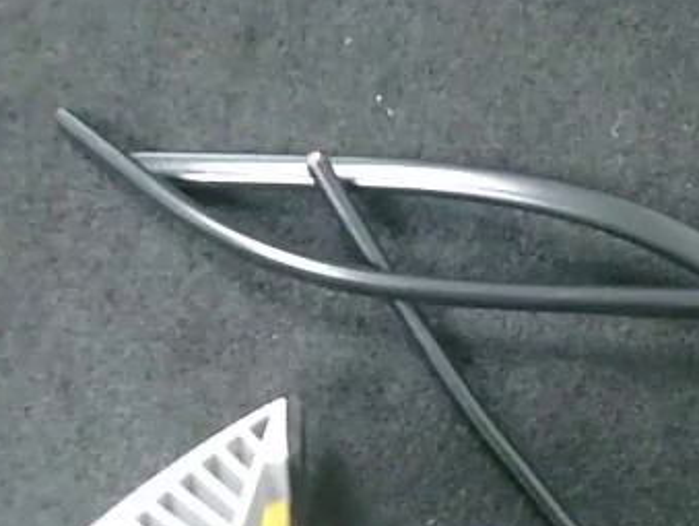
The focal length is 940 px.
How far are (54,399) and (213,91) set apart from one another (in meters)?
0.05

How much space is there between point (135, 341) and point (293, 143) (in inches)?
1.43

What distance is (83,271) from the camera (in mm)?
135

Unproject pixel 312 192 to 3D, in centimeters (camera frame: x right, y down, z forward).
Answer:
(-0.5, -1.0, 13.5)

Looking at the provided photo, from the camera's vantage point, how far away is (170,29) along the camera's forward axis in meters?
0.14

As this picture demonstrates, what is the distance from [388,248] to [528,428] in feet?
0.11

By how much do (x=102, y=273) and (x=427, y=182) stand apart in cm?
4.8

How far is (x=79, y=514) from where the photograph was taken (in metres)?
0.13

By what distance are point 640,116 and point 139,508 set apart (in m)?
0.09

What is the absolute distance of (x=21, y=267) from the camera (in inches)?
5.34

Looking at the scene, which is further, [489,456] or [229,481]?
[489,456]

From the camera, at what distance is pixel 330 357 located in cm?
13.3

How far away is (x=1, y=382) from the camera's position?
0.13 metres

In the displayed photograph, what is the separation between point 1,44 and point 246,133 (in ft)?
0.12

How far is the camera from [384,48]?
0.449ft

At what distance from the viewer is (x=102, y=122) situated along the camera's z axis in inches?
5.40

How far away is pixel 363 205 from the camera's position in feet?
0.44

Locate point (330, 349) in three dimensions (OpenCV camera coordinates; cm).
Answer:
(-0.3, 1.2, 13.3)

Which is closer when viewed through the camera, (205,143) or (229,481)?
(229,481)

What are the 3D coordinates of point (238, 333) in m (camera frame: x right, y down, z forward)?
(-0.016, 0.010, 0.134)
